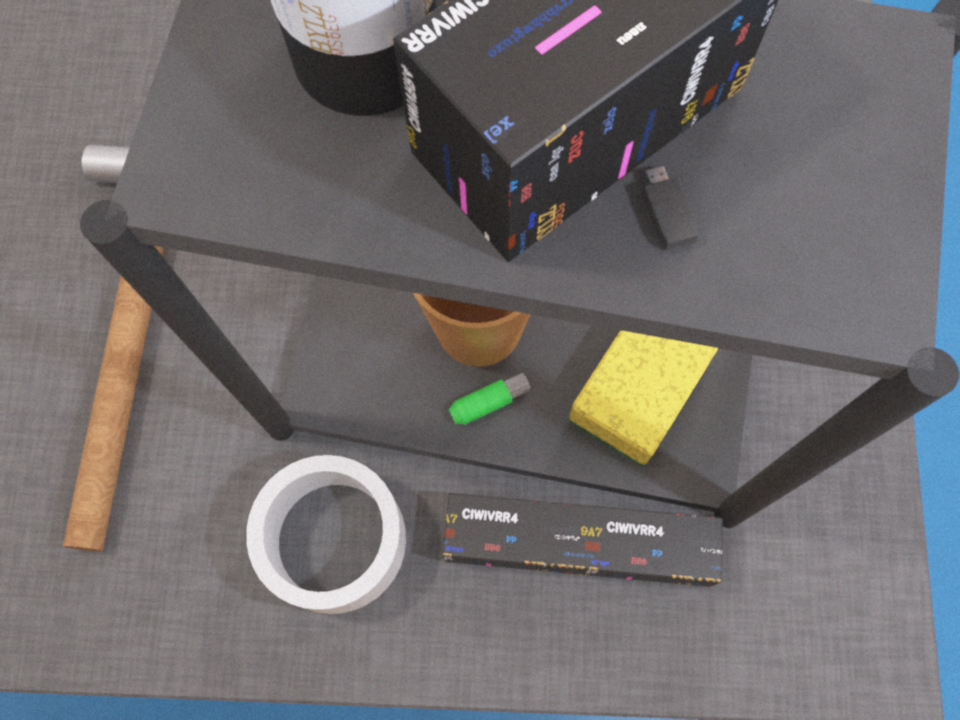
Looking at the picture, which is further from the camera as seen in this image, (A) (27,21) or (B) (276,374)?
(A) (27,21)

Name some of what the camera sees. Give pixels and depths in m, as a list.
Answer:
- plug (488, 399): 0.664 m

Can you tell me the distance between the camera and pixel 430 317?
593 millimetres

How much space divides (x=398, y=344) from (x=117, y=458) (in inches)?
8.08

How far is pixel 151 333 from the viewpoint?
0.713 metres

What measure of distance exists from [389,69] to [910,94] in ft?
0.672

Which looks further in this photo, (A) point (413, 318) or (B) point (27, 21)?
(B) point (27, 21)

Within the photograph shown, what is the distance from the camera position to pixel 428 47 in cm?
31.2

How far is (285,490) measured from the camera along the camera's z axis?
0.636 m

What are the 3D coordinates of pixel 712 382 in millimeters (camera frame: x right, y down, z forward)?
(160, 15, 679)

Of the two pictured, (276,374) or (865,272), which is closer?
(865,272)

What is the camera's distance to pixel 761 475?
0.550 meters

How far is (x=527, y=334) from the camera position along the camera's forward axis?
0.691 m

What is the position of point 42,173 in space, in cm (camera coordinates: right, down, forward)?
(-33.5, -14.3, 75.4)

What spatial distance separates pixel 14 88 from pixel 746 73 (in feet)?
2.049

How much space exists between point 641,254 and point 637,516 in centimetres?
29.9

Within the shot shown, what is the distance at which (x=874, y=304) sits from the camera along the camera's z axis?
36.2 centimetres

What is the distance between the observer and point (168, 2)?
0.800 metres
